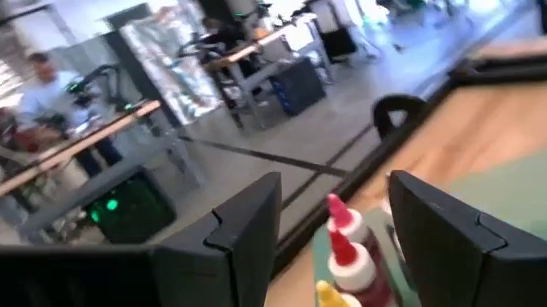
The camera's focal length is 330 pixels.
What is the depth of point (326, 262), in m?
0.344
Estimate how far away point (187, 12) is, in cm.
400.4
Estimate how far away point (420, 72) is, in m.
2.935
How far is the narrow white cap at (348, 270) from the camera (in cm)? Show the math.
True span ~ 2.6 cm
Endpoints: (334, 278), (371, 258)
Span in the image = sqrt((371 - 334)**2 + (278 - 258)**2) = 42 px
Depth = focal length * true span / span in the image = 330 * 2.6 / 42 = 20.4 cm
